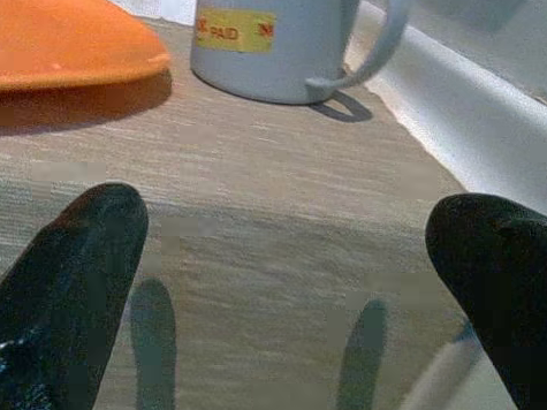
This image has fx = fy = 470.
<question>How much distance separates the camera from the spot at (225, 204)?</question>
<answer>132 millimetres</answer>
<question>i need the depth for the spot at (249, 25)</question>
<answer>186 millimetres</answer>
<question>the depth at the spot at (74, 352)?</question>
<answer>67 millimetres</answer>
<question>What's the distance between the spot at (340, 241) and the spot at (149, 314)?</question>
<answer>65 millimetres</answer>
<question>Quick one: the spot at (340, 241) or the spot at (44, 236), which is farther out from the camera?</question>
<answer>The spot at (340, 241)</answer>
